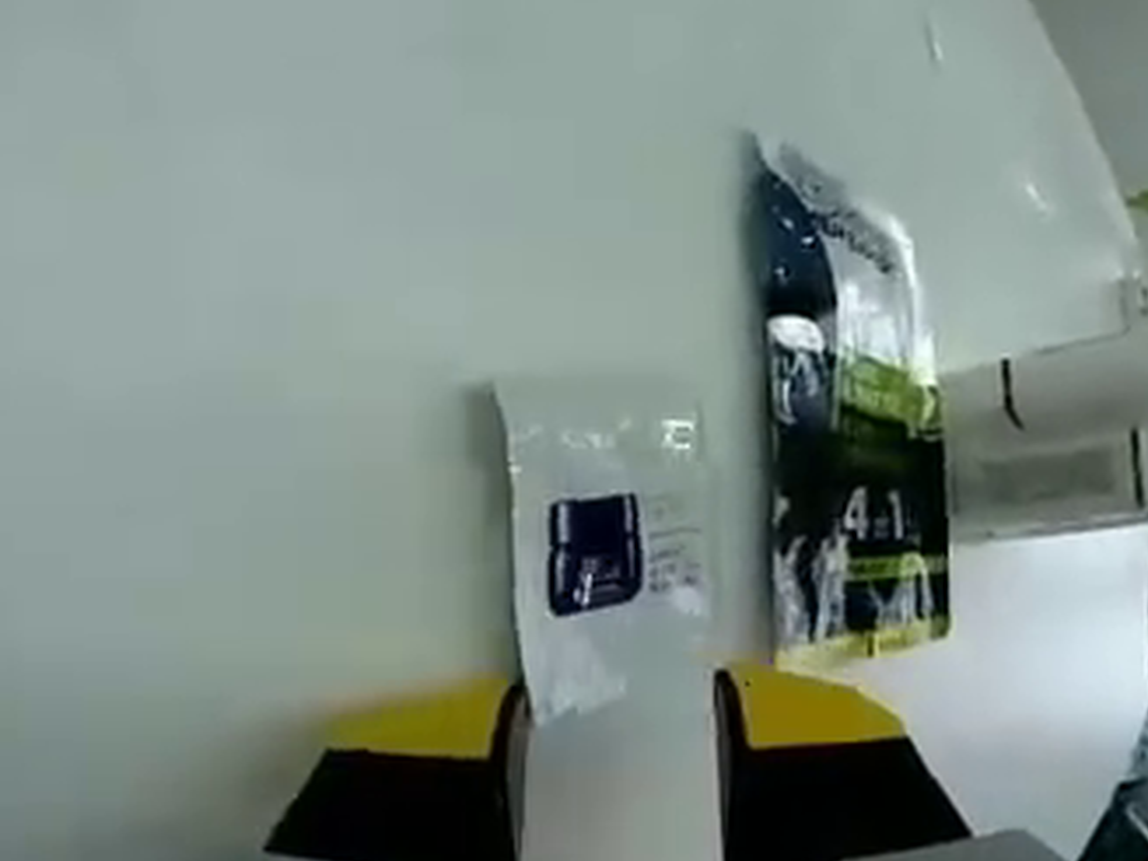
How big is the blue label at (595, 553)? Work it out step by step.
Real span ≈ 2.3 cm
Endpoints: (595, 498), (595, 610)
Span in the image = 610 - 498 = 112 px
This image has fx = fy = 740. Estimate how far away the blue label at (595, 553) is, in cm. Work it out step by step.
Distance = focal length × real span / span in the image = 740 × 2.3 / 112 = 15.2 cm
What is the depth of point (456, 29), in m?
0.145
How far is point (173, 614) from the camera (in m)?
0.088
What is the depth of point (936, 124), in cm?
36.8
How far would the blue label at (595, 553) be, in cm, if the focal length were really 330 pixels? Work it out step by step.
Distance = focal length × real span / span in the image = 330 × 2.3 / 112 = 6.8 cm
